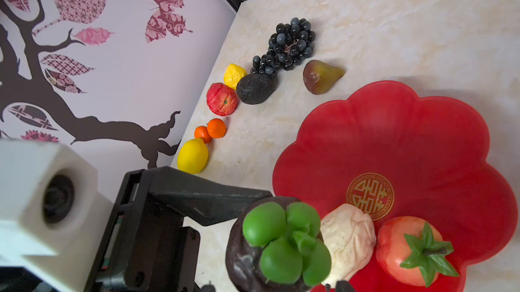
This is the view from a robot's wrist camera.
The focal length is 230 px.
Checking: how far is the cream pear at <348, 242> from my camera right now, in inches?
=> 9 in
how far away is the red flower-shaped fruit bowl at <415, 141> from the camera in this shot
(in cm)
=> 27 cm
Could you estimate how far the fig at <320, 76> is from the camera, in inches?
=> 14 in
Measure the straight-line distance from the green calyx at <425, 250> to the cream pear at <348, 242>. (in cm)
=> 7 cm
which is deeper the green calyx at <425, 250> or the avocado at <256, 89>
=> the avocado
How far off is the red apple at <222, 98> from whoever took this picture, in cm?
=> 51 cm
